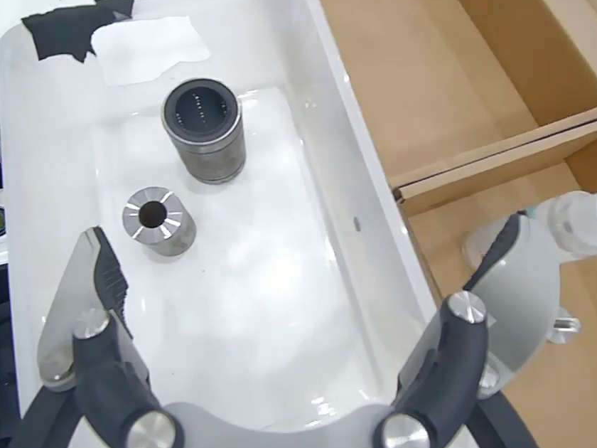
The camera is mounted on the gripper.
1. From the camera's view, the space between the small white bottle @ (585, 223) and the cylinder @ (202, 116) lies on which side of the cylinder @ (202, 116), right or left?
right
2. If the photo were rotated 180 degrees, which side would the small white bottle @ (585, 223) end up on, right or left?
left
